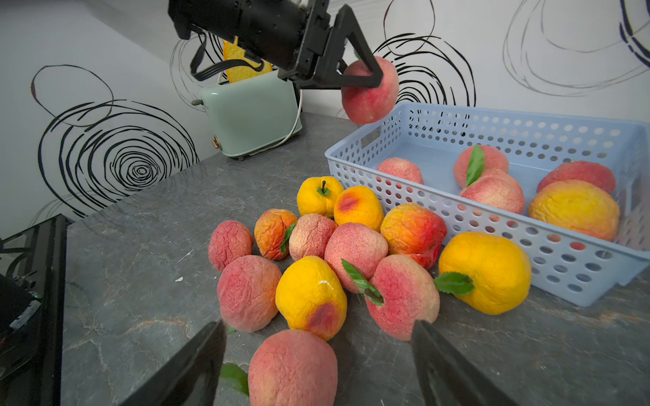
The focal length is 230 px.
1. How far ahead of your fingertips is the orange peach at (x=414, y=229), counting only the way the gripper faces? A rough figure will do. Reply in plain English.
About 14 cm.
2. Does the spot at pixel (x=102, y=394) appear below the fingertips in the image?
Yes.
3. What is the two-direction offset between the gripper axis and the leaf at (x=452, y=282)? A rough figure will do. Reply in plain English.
The sideways and vertical offset from the gripper's axis to the leaf at (x=452, y=282) is 12 cm right and 7 cm down.
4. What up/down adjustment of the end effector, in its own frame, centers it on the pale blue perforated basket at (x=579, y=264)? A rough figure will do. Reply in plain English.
Move the gripper 4 cm down.
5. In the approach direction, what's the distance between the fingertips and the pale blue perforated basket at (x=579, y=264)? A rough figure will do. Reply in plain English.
Approximately 9 cm.
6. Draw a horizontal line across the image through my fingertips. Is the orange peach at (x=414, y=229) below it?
No.
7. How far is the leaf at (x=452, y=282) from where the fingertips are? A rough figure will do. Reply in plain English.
17 cm in a straight line.
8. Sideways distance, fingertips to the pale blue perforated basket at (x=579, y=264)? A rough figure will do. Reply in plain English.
Around 22 cm right.
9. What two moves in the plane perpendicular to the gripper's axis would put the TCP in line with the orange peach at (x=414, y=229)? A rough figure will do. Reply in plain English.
The gripper should go 10 cm right and 4 cm down.
